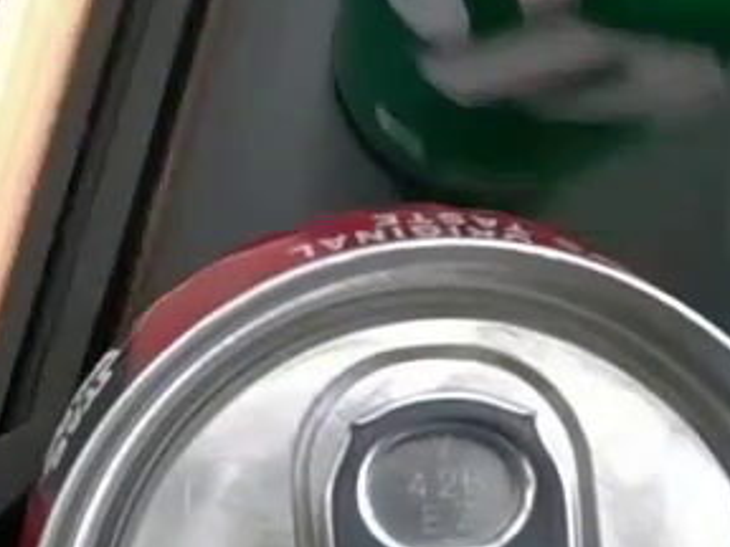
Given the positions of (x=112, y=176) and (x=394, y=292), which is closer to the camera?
(x=394, y=292)

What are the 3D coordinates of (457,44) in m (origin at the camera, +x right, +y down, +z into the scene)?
(0.010, -0.026, 0.096)

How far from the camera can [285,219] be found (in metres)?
0.176

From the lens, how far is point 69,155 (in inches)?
6.14

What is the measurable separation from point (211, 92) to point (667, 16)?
0.120 metres

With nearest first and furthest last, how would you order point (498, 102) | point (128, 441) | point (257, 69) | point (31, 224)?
point (128, 441) < point (498, 102) < point (31, 224) < point (257, 69)

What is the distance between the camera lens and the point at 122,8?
0.526 feet

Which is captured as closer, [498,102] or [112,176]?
[498,102]

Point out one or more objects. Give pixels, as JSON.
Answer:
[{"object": "red can", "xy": [460, 495]}]

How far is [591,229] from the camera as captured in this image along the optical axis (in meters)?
0.182

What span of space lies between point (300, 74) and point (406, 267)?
0.131m

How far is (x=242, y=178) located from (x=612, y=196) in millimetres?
80

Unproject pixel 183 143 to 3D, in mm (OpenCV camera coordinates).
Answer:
(-39, -28, 174)

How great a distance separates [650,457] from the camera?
2.29 inches

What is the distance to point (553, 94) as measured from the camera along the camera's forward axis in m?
0.097

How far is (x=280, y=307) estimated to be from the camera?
0.182ft

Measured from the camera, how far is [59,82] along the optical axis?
0.507ft

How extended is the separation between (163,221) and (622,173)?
0.100 m
